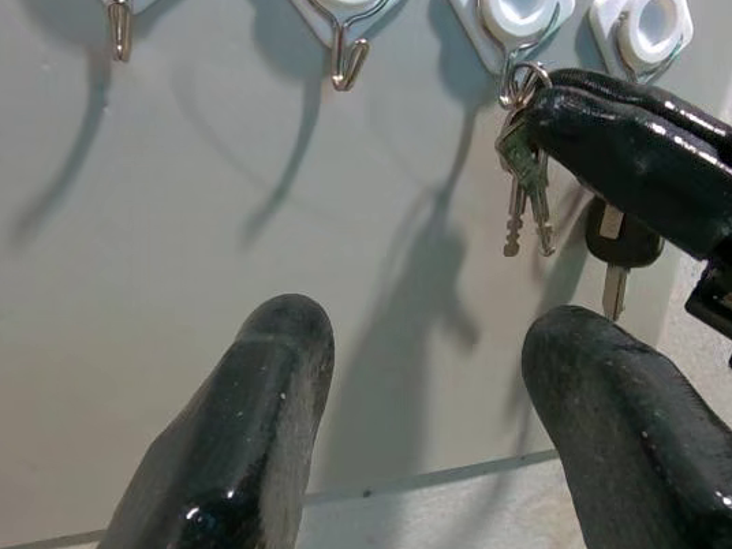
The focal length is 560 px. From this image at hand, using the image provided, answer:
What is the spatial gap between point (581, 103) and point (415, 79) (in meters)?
0.060

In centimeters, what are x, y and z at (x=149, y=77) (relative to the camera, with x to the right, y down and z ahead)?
(-6.2, -5.7, 16.2)

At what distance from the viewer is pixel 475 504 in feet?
0.877

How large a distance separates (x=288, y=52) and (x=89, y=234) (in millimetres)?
82

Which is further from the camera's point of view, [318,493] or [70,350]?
[318,493]

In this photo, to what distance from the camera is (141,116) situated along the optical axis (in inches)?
6.48

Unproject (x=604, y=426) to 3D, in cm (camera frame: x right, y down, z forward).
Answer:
(3.2, 2.0, 7.2)

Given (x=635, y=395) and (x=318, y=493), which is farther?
(x=318, y=493)

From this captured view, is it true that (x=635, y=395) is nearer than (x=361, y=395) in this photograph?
Yes

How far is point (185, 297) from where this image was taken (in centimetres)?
18.5

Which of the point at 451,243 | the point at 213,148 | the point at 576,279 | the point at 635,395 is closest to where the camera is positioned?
the point at 635,395

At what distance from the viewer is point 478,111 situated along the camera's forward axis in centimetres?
20.0

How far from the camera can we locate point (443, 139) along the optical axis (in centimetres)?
19.9

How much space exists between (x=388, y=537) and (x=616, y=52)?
0.228 m

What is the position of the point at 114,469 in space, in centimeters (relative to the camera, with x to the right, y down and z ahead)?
(-8.7, 6.8, 19.6)

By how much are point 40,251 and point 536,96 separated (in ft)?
0.501

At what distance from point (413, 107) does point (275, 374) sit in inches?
5.56

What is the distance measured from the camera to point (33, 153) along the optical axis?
0.159 metres

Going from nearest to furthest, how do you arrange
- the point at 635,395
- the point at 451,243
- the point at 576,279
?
the point at 635,395 → the point at 451,243 → the point at 576,279

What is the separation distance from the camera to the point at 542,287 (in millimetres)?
235

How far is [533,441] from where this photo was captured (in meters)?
0.265

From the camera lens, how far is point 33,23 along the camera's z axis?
14.9 cm
